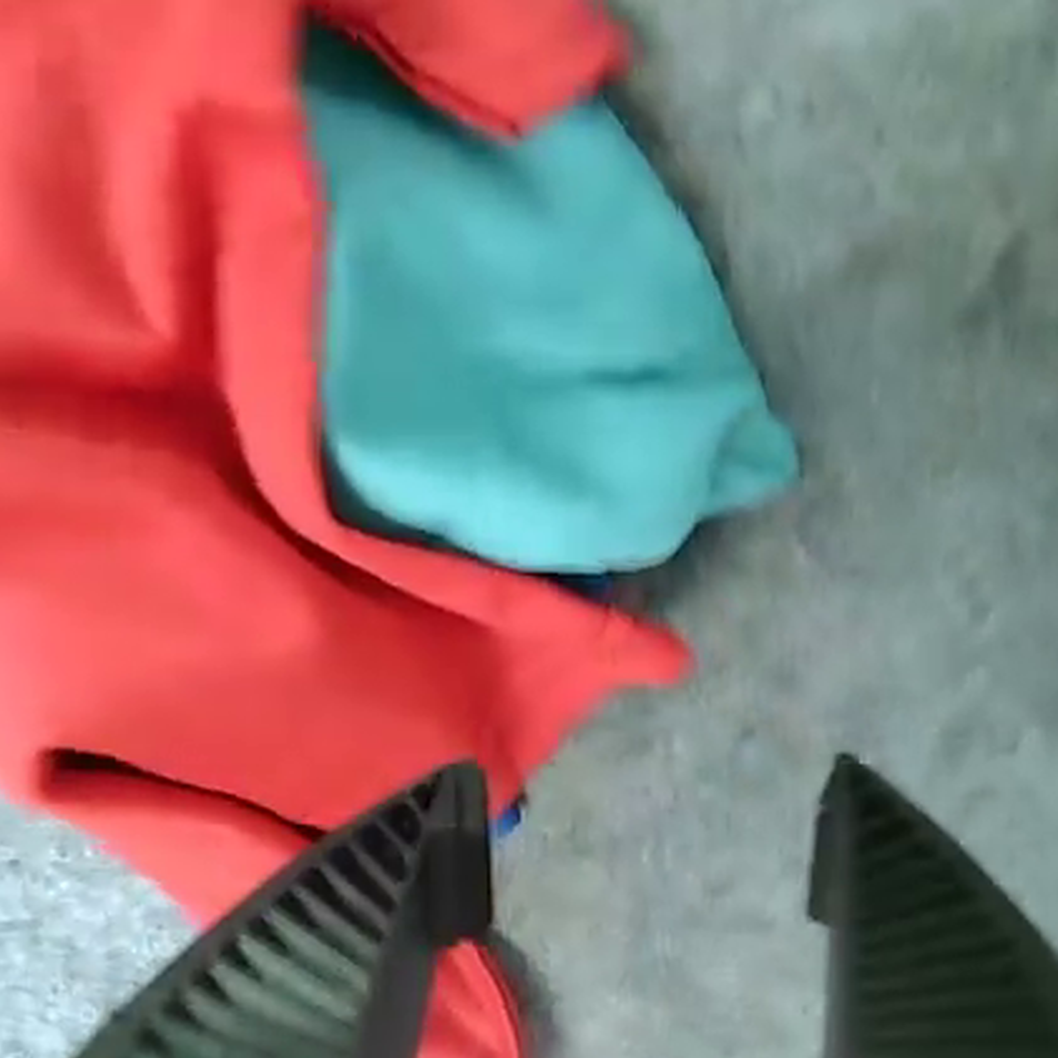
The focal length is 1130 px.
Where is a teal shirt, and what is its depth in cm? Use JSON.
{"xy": [511, 378], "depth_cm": 20.8}
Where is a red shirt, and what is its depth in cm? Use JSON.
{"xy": [33, 428], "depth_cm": 17.5}
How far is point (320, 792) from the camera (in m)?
0.192
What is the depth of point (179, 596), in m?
0.180
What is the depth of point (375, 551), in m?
0.187
